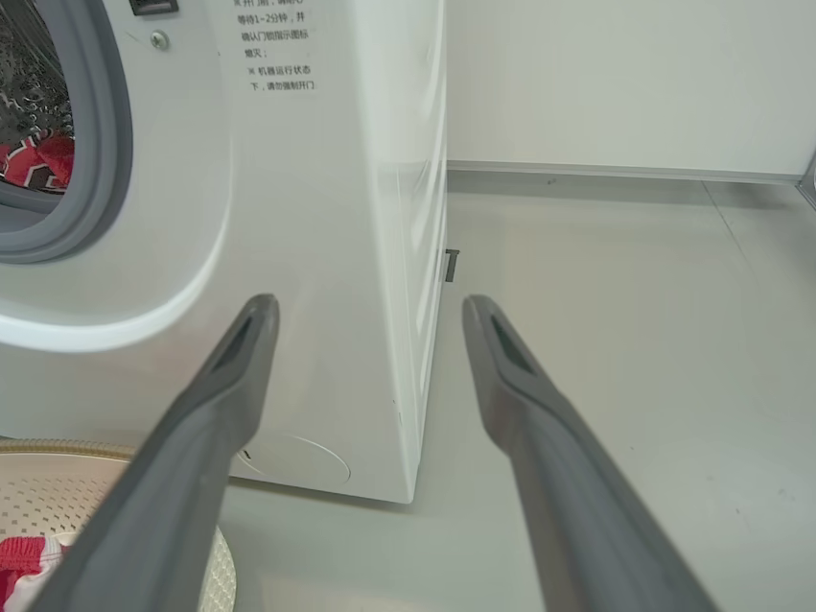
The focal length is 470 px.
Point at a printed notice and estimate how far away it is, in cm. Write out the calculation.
Position in the image: (268, 4)
Opposite edges: (237, 34), (317, 28)
Size in the image = √((317 - 237)² + (34 - 28)²) = 80 px
True size ≈ 3.2 cm
Distance from the camera = focal length · true size / size in the image = 470 · 3.2 / 80 = 18.8 cm
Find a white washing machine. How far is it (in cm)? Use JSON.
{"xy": [94, 121], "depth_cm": 23.7}
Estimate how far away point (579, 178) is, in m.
0.857
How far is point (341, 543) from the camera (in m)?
0.430
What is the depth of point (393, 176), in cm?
24.6
